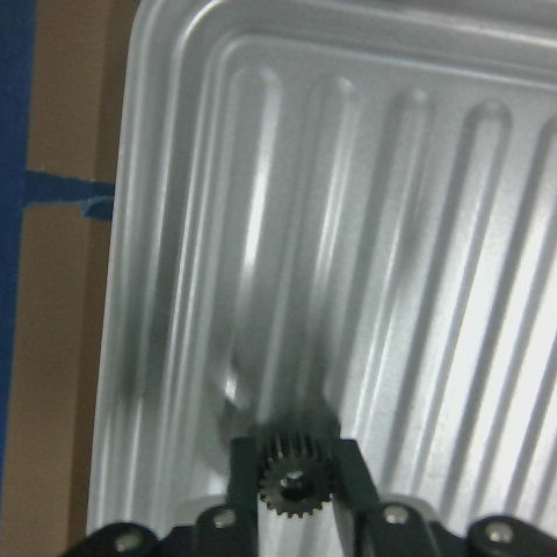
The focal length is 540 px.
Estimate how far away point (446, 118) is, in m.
0.14
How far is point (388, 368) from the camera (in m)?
0.15
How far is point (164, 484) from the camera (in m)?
0.16
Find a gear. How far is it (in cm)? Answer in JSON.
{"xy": [296, 472], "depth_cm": 14.2}
